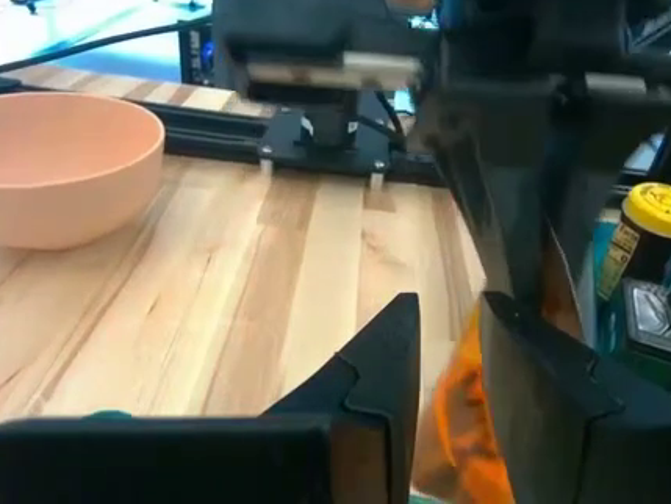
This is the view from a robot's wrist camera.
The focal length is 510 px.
To line up with the bowl at (33, 165), the gripper must shift left.
Along the tool axis, the bowl at (33, 165) sits beyond the tool tip by 0.280 meters.
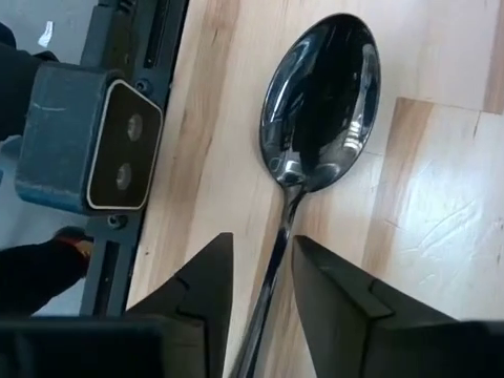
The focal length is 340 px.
To line up with the spoon at (321, 99), the gripper must shift right.
Along the tool axis, the spoon at (321, 99) sits beyond the tool tip by 0.029 meters.
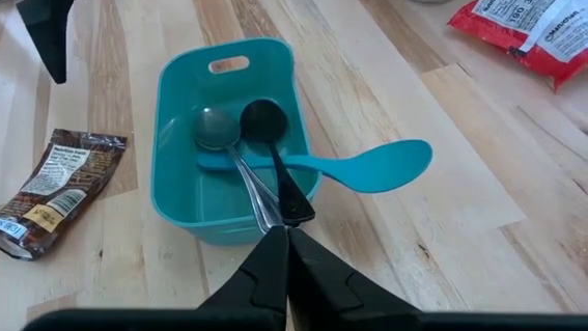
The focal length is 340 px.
To line up with the red-edged snack packet at (533, 25), the gripper must shift right.
Along the tool axis, the red-edged snack packet at (533, 25) sits beyond the tool tip by 0.205 meters.
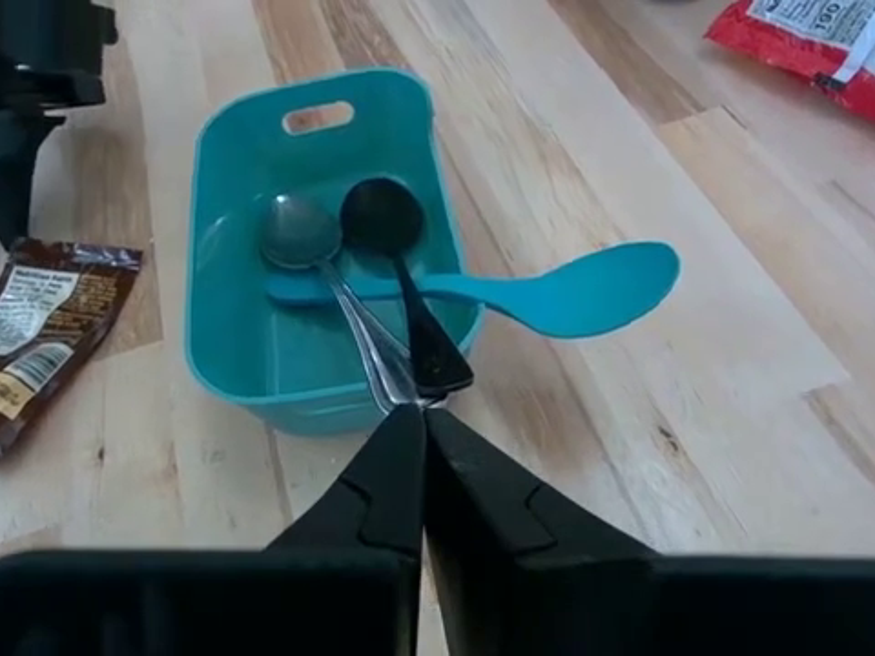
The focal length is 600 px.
To line up with the utensil bin at (272, 358), the gripper must shift left.
Along the tool axis, the red-edged snack packet at (864, 46) sits beyond the tool tip by 0.201 meters.
